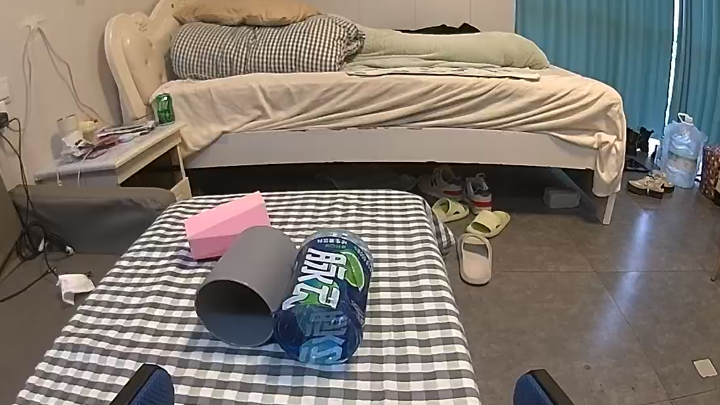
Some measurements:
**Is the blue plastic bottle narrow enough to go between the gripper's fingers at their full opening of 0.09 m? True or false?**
True.

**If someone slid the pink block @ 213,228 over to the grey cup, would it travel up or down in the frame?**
down

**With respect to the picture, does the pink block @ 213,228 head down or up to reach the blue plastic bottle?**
down

